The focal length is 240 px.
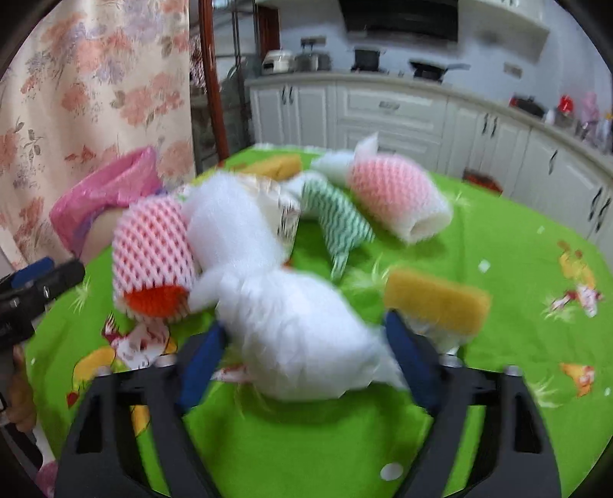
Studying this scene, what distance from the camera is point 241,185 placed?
167 mm

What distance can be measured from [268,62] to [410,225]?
2.055 m

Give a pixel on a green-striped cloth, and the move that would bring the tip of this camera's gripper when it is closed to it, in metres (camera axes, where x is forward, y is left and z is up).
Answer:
(337, 218), offset (0.059, -0.023, 0.064)

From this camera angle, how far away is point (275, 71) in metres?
1.491

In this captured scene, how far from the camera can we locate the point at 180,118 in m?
0.549

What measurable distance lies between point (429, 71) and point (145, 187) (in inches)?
69.17

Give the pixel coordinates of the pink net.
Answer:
(153, 253)

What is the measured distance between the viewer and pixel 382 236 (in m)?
0.225

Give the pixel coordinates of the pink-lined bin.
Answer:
(104,195)

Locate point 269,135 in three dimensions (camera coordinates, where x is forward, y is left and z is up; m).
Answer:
(1.804, 0.322, 0.988)

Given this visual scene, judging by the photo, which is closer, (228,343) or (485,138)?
(228,343)

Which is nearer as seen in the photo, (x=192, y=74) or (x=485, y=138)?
(x=485, y=138)

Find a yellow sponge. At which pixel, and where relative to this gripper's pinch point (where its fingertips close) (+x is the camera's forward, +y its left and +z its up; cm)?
[437, 303], offset (-1.7, -6.9, 0.9)

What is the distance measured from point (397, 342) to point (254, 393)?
9.2 cm

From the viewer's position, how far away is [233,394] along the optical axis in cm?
12.4

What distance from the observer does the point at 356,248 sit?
21.4 centimetres

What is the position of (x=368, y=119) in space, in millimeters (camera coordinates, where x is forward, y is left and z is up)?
(1361, -404, 892)

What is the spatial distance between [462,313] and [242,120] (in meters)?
2.327

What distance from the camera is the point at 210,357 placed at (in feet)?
0.279

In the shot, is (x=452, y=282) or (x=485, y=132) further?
(x=485, y=132)

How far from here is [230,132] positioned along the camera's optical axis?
1.876 metres
